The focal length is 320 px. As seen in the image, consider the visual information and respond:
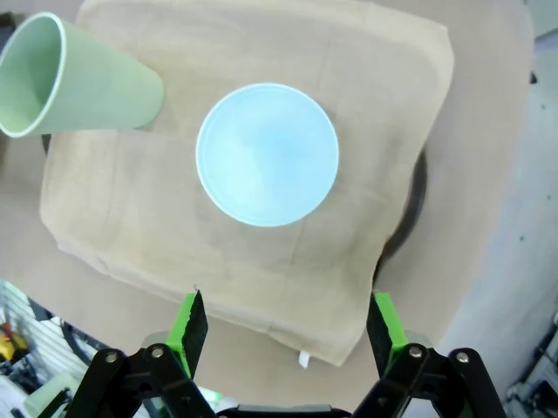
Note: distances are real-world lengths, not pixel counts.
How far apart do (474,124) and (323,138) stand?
0.551 ft

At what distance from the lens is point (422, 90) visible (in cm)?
24.7

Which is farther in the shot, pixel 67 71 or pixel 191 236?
pixel 191 236

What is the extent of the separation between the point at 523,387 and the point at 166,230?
1898 mm

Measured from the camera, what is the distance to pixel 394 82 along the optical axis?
25.5 cm

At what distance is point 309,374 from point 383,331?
0.885ft

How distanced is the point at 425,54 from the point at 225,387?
1.440 ft

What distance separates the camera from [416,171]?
25.9 cm

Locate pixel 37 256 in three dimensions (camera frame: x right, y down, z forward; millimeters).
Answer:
(-360, 60, 364)

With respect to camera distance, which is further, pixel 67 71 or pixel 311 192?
pixel 311 192

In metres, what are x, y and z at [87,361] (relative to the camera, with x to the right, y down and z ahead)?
(-0.444, 0.332, 0.570)

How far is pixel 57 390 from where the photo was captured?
0.527 m

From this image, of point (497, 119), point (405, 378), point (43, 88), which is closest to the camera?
point (405, 378)

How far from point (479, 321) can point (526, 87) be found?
1350mm

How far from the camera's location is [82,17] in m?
0.261

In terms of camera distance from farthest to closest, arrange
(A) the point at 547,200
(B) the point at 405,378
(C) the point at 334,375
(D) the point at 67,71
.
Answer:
(A) the point at 547,200
(C) the point at 334,375
(D) the point at 67,71
(B) the point at 405,378

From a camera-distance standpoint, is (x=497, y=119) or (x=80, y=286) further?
(x=80, y=286)

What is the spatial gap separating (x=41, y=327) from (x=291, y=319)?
26.88 inches

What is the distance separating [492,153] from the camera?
0.890ft

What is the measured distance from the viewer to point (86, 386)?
74 millimetres

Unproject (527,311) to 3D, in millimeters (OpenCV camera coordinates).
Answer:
(1216, 476, 1190)

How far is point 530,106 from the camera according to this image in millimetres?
1021

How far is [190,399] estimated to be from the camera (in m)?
0.079
